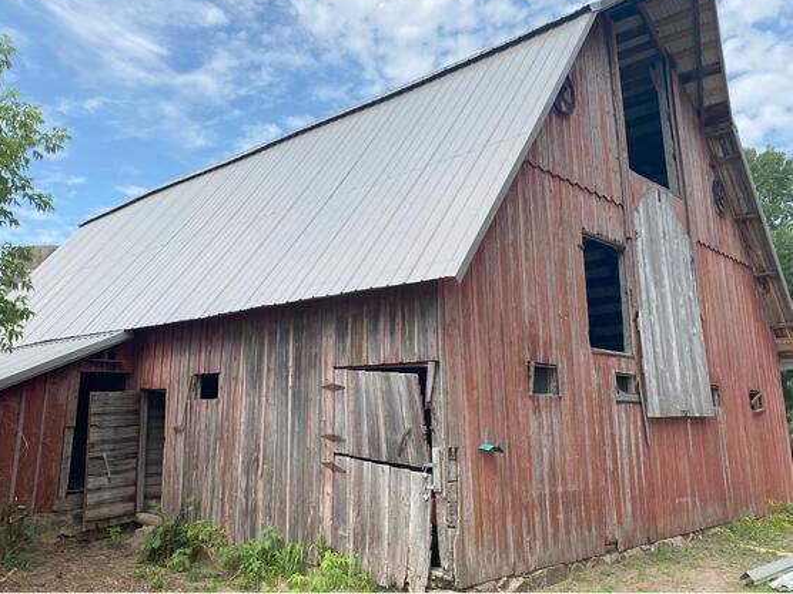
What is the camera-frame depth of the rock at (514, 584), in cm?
775.0
